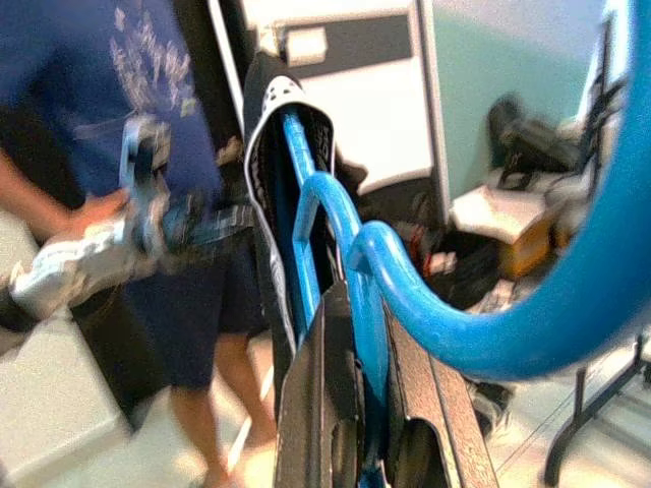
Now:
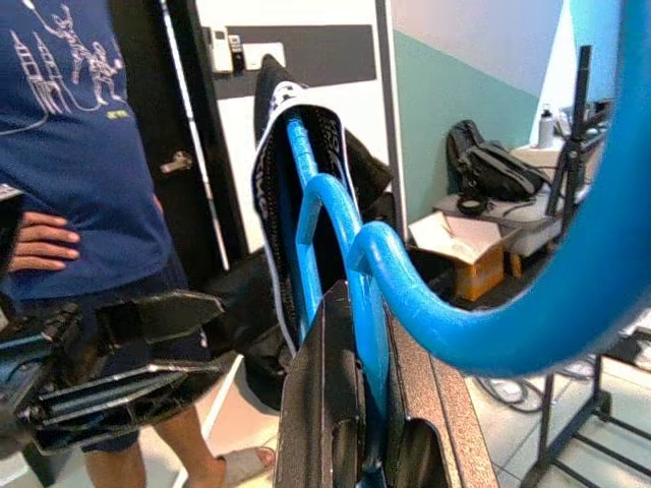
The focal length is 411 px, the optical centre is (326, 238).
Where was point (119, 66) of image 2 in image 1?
[188, 60]
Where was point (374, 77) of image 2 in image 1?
[413, 55]
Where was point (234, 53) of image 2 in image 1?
[279, 43]
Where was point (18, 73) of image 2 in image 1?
[115, 73]
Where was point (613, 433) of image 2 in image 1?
out of view
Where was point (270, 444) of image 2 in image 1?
hidden
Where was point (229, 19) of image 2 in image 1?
[274, 11]
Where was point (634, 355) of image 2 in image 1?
out of view
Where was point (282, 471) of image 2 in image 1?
on the gripper
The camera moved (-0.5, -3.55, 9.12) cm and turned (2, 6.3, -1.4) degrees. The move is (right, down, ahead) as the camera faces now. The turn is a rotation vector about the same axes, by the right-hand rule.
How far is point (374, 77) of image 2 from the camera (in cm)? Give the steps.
Same point in image 1: (413, 55)
Lens distortion: small
Corrected for the turn = (413, 55) rotated by (-2, -6.3, 1.4) degrees = (370, 76)
Disparity in x = 370 - 374 = -4 px, too small to triangulate
Depth ≈ 157.6 cm
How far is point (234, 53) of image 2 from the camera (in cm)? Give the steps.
Same point in image 1: (279, 43)
Lens distortion: small
Corrected for the turn = (279, 43) rotated by (-2, -6.3, 1.4) degrees = (238, 55)
Disparity in x = 238 - 234 = 4 px, too small to triangulate
Depth ≈ 123.4 cm
